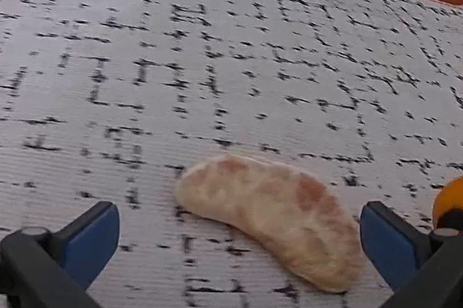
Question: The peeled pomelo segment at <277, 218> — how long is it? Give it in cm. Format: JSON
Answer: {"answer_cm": 8.4}

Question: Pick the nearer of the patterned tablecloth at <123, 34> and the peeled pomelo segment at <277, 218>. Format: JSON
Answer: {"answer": "peeled pomelo segment"}

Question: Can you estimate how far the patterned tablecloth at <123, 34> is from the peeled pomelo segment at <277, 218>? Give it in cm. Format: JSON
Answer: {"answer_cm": 15.9}

